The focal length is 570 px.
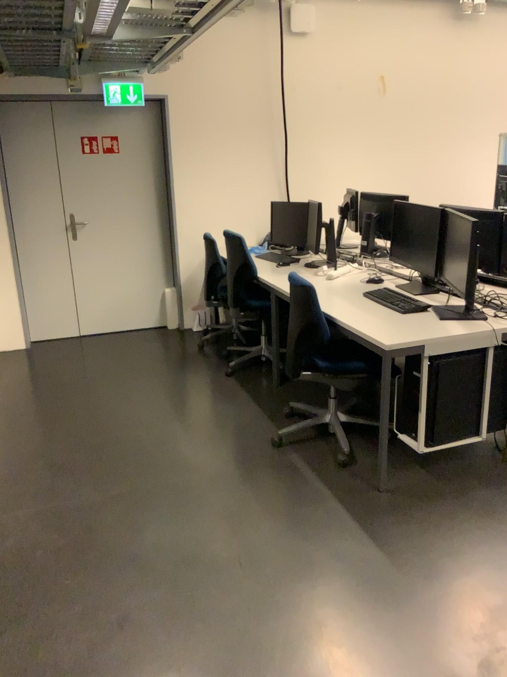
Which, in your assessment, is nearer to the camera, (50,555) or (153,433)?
(50,555)

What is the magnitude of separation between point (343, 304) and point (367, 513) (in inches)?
44.0

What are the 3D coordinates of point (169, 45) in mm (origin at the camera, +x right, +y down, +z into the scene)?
(-490, -1680, 3326)

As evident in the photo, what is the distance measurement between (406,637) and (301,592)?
0.39 m

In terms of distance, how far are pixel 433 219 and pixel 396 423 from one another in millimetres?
1134

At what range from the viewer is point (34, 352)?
4.72 meters

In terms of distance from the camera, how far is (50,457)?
9.96ft

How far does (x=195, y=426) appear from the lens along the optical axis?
3.37m

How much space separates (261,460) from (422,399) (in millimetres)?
898

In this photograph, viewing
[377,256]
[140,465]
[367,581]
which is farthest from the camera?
[377,256]

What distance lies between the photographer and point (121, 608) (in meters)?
2.00

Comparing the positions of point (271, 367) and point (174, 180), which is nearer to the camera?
point (271, 367)

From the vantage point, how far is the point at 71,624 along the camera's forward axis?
1.94 m

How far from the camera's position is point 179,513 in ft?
8.30

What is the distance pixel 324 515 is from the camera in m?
2.48

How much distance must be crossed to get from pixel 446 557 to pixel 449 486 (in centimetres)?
51

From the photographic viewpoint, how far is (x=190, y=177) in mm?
4922

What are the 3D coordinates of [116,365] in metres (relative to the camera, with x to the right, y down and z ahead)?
(-1.06, 0.26, 4.39)

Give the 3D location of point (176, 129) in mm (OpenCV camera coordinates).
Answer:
(-638, -1700, 4781)

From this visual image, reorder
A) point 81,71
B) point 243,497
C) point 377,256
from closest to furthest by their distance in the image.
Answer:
point 243,497 < point 81,71 < point 377,256

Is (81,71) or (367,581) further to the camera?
(81,71)

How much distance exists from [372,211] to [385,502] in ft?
8.66

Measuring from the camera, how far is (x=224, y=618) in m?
1.94
